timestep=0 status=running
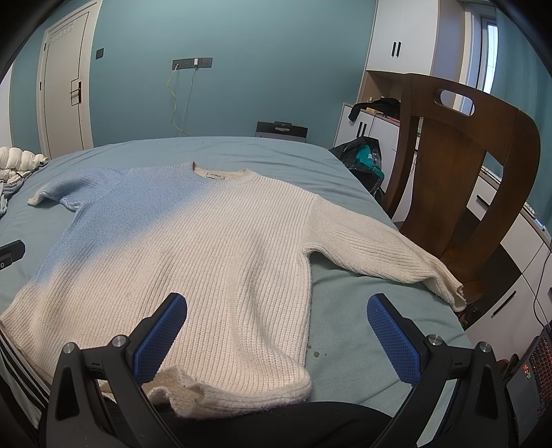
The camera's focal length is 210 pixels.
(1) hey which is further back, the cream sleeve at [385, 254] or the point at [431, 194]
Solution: point at [431, 194]
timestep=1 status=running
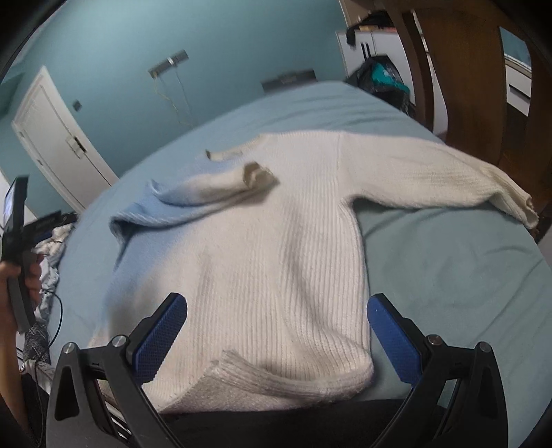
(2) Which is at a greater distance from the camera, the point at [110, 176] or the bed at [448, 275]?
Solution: point at [110, 176]
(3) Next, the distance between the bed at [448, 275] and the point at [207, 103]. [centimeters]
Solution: 185.2
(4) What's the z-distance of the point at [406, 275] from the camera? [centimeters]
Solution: 21.0
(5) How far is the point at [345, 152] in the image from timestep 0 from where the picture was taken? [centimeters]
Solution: 120.9
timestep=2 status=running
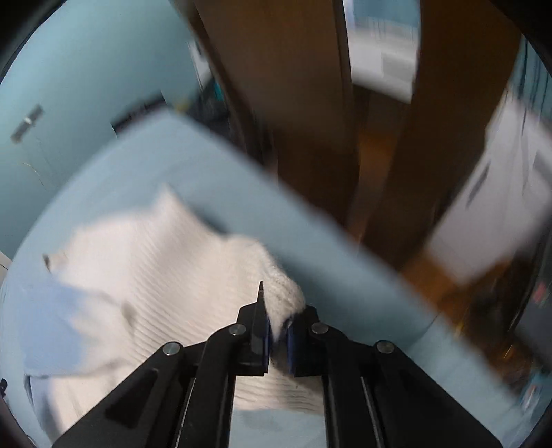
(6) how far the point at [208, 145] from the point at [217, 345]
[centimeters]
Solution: 51.8
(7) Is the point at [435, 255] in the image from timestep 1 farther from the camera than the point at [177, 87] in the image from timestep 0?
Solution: nope
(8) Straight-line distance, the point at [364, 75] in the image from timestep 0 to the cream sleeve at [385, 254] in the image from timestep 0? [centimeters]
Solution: 189.0
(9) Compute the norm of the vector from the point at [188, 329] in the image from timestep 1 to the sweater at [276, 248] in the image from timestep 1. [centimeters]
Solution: 16.4
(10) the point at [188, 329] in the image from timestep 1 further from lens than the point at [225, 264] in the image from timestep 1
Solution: nope
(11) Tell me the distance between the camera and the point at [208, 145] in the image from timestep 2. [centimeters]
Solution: 48.7
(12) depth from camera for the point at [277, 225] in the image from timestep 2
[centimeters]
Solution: 34.2
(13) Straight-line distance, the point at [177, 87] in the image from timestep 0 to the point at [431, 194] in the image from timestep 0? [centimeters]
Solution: 186.5
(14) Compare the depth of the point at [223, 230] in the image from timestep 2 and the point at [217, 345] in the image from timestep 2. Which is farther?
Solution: point at [223, 230] in the image from timestep 2
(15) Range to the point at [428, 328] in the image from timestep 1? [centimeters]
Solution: 16.3
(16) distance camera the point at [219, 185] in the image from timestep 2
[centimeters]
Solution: 40.2
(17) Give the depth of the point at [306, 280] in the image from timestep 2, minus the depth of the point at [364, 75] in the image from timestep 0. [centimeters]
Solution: -111.9
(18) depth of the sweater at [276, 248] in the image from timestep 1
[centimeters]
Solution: 27.2
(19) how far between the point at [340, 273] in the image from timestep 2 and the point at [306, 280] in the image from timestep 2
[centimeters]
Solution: 5.1
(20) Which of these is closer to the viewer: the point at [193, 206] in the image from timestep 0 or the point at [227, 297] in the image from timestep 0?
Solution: point at [227, 297] in the image from timestep 0
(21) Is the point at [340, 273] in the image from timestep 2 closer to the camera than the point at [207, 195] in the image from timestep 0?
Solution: yep
